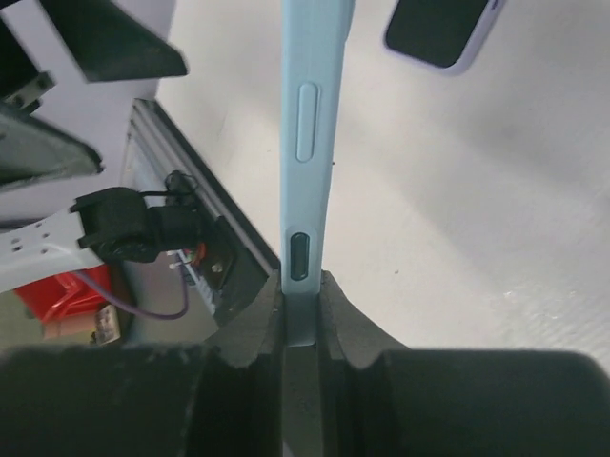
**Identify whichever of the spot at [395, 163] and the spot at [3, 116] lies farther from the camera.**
The spot at [395, 163] is more distant.

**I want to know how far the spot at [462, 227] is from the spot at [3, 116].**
About 10.4 inches.

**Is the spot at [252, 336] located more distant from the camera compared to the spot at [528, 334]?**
no

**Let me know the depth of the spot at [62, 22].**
8.4 inches, roughly.

